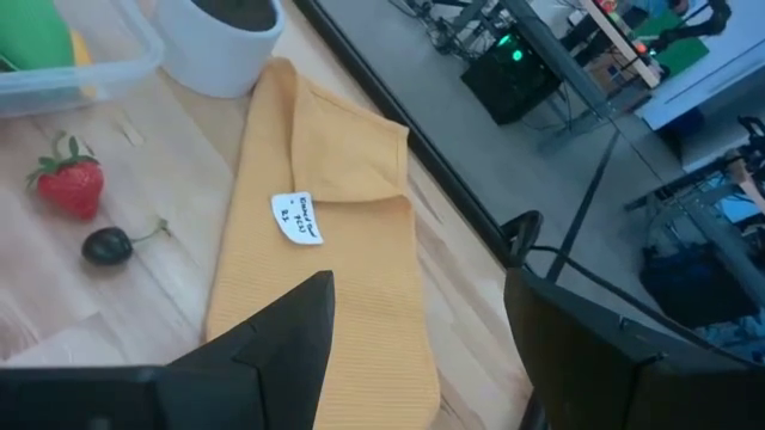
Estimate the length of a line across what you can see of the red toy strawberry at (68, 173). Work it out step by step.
Actual size: about 4.4 cm
Opposite edges: (41, 156), (100, 194)
Apparent size = sqrt((100 - 41)^2 + (194 - 156)^2) = 70 px
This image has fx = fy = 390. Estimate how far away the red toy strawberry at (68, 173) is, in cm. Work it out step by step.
Distance from the camera = focal length * actual size / apparent size = 390 * 4.4 / 70 = 24.5 cm
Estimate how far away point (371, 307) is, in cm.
32.6
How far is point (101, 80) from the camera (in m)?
0.246
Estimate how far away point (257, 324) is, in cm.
7.2
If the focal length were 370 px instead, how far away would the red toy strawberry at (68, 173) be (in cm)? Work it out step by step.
Distance from the camera = focal length * actual size / apparent size = 370 * 4.4 / 70 = 23.3 cm
